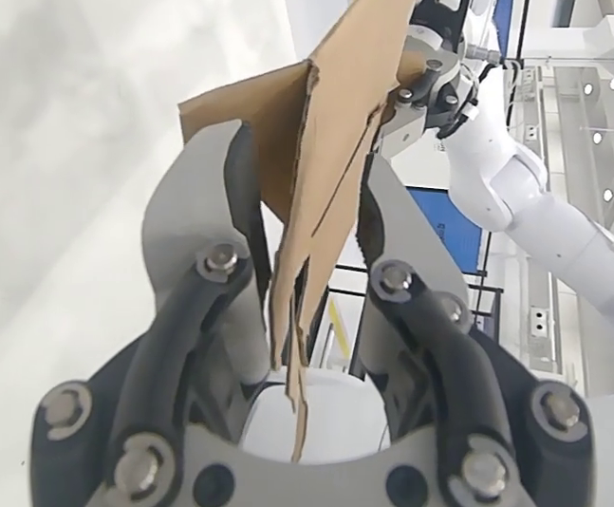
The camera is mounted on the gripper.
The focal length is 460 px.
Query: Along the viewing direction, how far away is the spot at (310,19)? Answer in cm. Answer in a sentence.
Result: The spot at (310,19) sits about 231.3 cm away.
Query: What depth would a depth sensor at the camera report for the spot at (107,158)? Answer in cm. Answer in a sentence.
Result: The spot at (107,158) sits about 33.8 cm away.
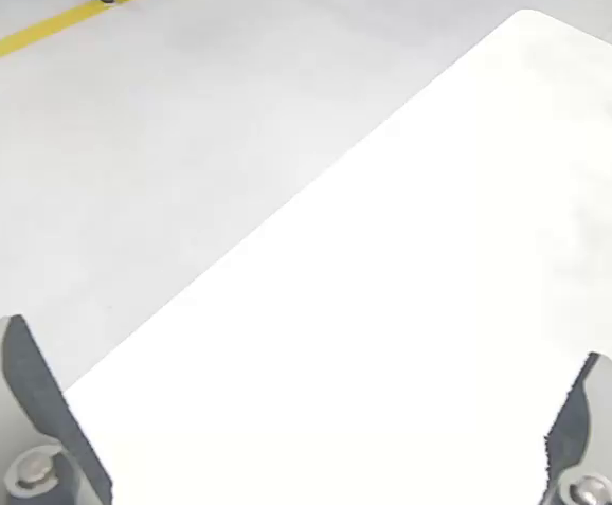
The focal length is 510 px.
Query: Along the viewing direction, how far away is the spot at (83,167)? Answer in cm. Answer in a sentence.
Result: The spot at (83,167) sits about 136.9 cm away.
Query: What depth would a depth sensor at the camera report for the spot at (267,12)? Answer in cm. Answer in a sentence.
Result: The spot at (267,12) sits about 197.4 cm away.
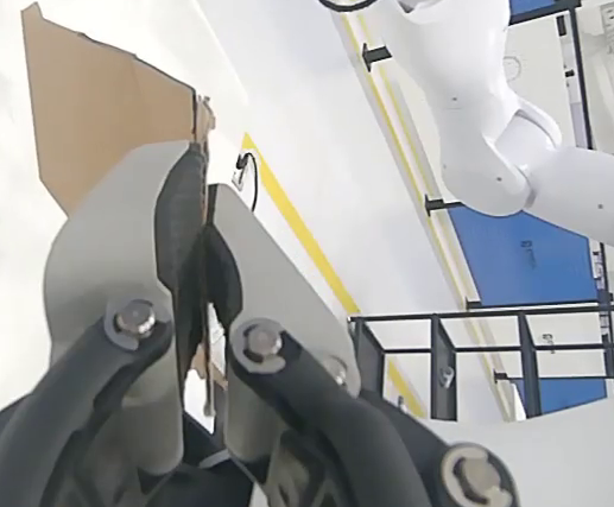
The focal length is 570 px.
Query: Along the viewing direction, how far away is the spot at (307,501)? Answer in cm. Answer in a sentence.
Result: The spot at (307,501) sits about 8.3 cm away.
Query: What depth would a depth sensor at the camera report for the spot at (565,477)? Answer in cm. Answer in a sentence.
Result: The spot at (565,477) sits about 49.7 cm away.
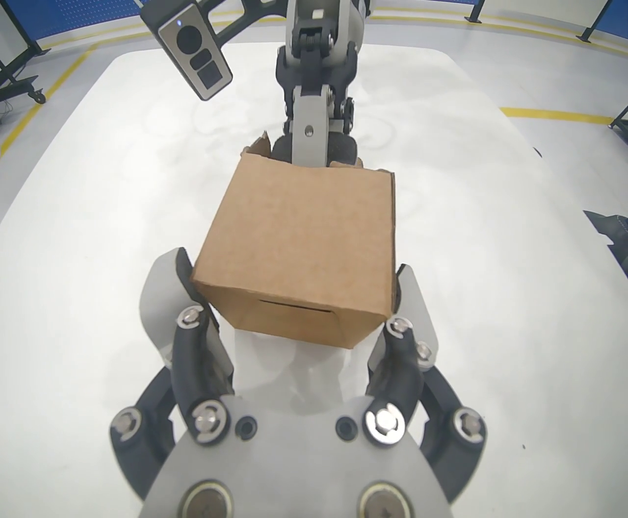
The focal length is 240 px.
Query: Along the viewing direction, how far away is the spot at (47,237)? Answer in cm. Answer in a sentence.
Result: The spot at (47,237) sits about 19.5 cm away.
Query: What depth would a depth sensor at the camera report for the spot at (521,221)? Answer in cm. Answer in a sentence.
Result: The spot at (521,221) sits about 21.2 cm away.
